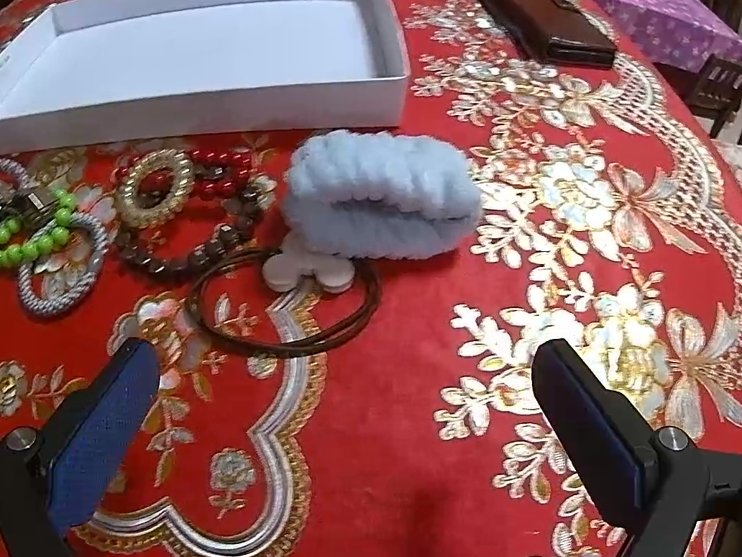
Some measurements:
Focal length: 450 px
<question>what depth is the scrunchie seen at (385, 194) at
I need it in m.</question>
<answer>0.166</answer>
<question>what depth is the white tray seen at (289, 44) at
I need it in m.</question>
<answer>0.319</answer>
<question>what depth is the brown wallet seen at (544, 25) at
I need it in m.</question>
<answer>0.318</answer>
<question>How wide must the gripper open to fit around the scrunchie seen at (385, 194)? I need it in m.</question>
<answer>0.052</answer>
